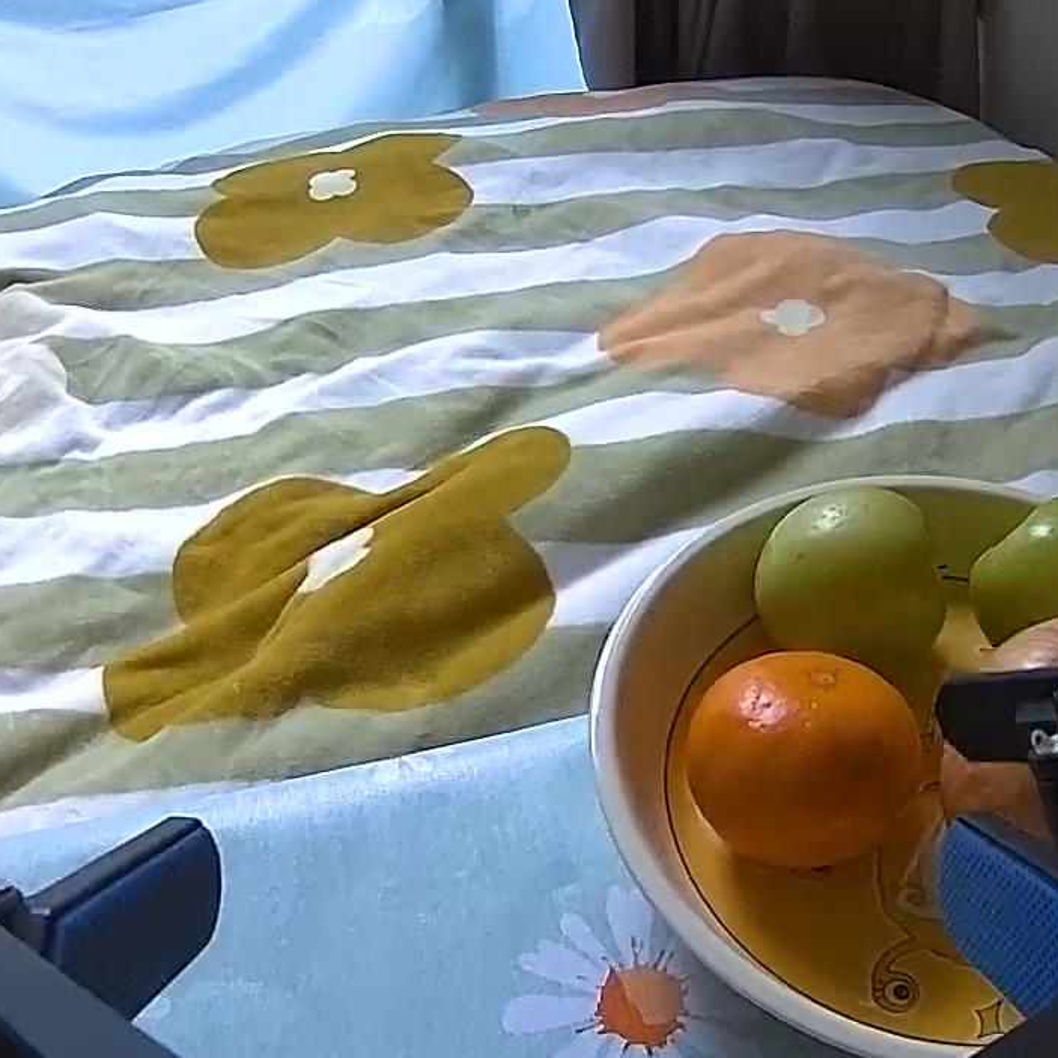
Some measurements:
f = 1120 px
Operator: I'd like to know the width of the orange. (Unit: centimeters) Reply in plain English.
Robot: The width of the orange is 5.6 cm.
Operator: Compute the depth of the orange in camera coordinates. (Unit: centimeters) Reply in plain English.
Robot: Looking through the camera, the orange is about 24.9 cm away.
